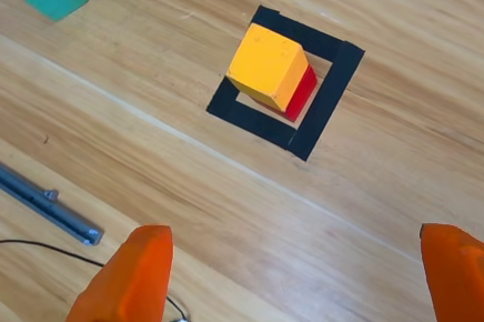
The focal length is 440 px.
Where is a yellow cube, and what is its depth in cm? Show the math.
Pixel: (269, 67)
Endpoints: (236, 51), (299, 83)
Apparent size = sqrt((299 - 236)**2 + (83 - 51)**2) = 71 px
True size ~ 4.9 cm
Depth = focal length * true size / apparent size = 440 * 4.9 / 71 = 30.4 cm
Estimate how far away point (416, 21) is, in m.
0.347
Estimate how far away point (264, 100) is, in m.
0.322
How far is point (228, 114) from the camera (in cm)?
38.1
